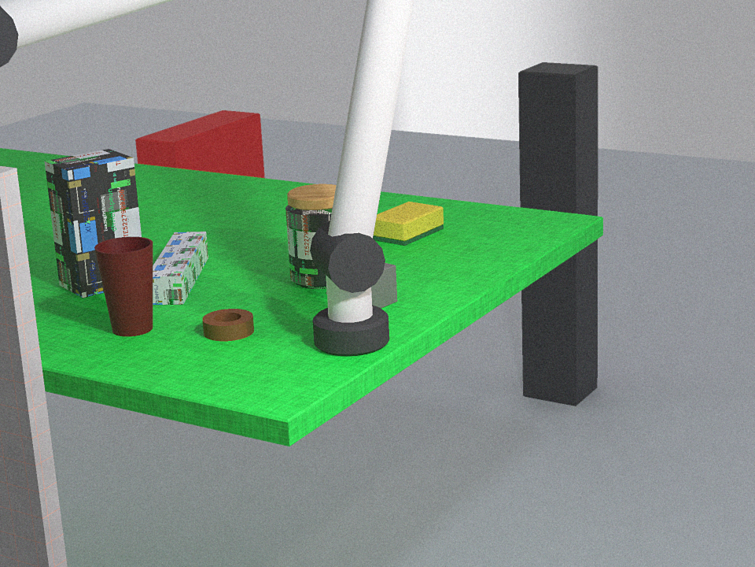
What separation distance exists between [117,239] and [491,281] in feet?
1.555

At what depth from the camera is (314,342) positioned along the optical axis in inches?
65.71

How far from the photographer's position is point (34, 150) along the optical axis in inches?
268.79

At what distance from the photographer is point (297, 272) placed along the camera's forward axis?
187.2cm

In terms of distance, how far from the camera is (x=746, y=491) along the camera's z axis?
3.266 m

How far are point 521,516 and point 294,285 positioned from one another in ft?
4.812

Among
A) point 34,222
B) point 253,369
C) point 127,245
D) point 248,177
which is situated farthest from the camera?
point 248,177

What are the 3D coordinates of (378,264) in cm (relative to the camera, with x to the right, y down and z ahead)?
(0.1, -2.1, 162.5)

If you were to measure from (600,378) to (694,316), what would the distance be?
1.826 feet

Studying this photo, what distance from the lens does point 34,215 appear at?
89.53 inches

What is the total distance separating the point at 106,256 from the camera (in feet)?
5.578

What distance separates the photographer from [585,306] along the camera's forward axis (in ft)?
12.177

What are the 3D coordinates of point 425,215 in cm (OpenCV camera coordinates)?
(6.8, -9.6, 206.0)

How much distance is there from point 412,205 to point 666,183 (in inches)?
150.63

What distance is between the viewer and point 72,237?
6.107 feet

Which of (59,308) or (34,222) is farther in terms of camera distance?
(34,222)

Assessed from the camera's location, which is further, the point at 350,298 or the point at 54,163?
the point at 54,163
